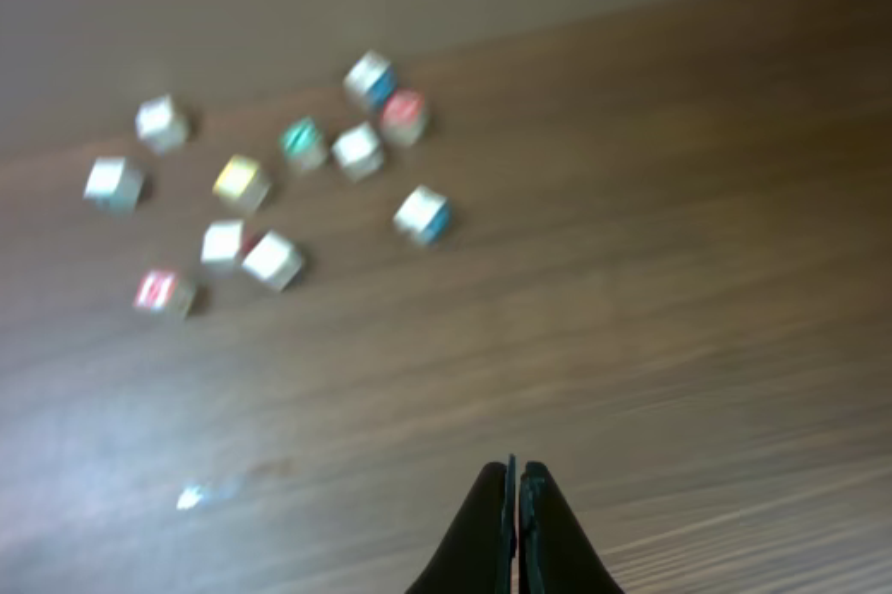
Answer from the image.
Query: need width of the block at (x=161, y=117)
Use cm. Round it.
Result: 5
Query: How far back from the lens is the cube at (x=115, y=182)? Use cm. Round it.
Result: 51
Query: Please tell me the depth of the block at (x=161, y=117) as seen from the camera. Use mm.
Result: 543
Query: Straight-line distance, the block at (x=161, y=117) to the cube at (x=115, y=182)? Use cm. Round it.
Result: 8
